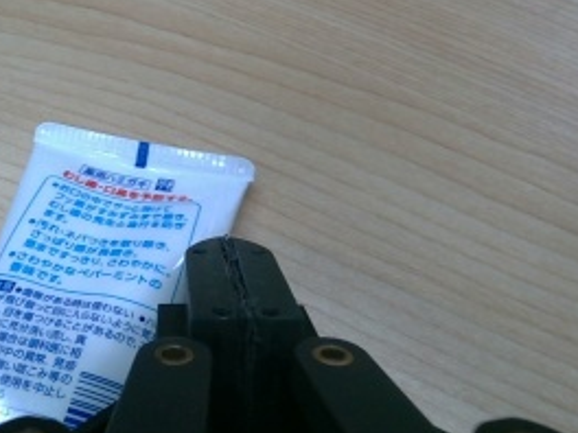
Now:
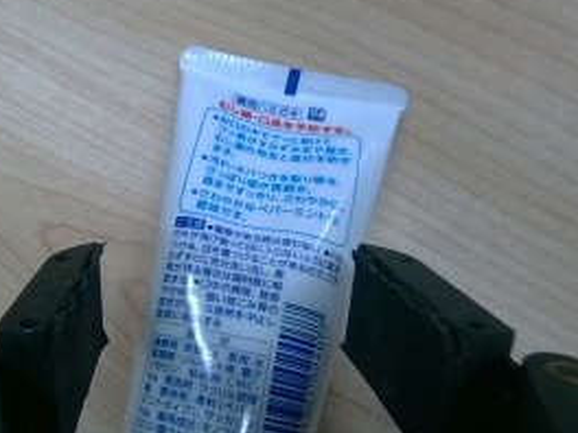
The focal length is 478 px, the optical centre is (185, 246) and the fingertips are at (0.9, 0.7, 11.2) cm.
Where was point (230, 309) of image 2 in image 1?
[18, 378]
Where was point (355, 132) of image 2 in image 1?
[197, 200]
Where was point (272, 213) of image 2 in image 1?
[92, 276]
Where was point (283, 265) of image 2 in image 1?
[87, 330]
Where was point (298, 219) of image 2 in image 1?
[117, 283]
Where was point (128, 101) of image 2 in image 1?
out of view
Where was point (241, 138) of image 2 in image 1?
[80, 205]
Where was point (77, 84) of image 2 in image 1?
out of view
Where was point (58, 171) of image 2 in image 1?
out of view
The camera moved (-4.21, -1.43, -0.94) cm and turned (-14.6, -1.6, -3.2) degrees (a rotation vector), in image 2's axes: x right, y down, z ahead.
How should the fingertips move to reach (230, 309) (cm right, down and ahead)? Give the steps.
In image 1: (18, 378)
Lens distortion: small
Without the rotation = (18, 378) rotated by (14.6, 1.6, 3.2) degrees = (35, 244)
Shift in x = 35 − 230 = -195 px
Pixels from centre = 35 − 185 = -150 px
Depth = (focal length × move right − pixels from centre × move ahead) ÷ shift = (478 × (-4.21) − (-150) × (-0.94)) ÷ (-195) = (-2012.38 − 141) ÷ (-195) = -2153.38 ÷ (-195) = 11.0 cm
Right of the camera = (x − centre x) × depth ÷ focal length = (230 − 185) × 11.0 ÷ 478 = 1.0 cm
Down from the camera = (y − centre y) × depth ÷ focal length = (309 − 246) × 11.0 ÷ 478 = 1.4 cm
From the fingertips = (right, down, depth) − fingertips = (1.0, 1.4, 11.0) − (0.9, 0.7, 11.2) = (0.1, 0.7, -0.2) cm
Would closing now pinch that exact spot? yes
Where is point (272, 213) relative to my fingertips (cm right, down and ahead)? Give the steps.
In image 1: (92, 276)
Lens distortion: small
Without the rotation = (92, 276) rotated by (14.6, 1.6, 3.2) degrees = (106, 148)
Shift in x = 106 − 272 = -166 px
Pixels from centre = 106 − 185 = -79 px
Depth = (focal length × move right − pixels from centre × move ahead) ÷ shift = (478 × (-4.21) − (-79) × (-0.94)) ÷ (-166) = (-2012.38 − 74.26) ÷ (-166) = -2086.64 ÷ (-166) = 12.6 cm
Right of the camera = (x − centre x) × depth ÷ focal length = (272 − 185) × 12.6 ÷ 478 = 2.3 cm
Down from the camera = (y − centre y) × depth ÷ focal length = (213 − 246) × 12.6 ÷ 478 = -0.9 cm
From the fingertips = (right, down, depth) − fingertips = (2.3, -0.9, 12.6) − (0.9, 0.7, 11.2) = (1.4, -1.6, 1.4) cm
Would closing now pinch that exact spot? no
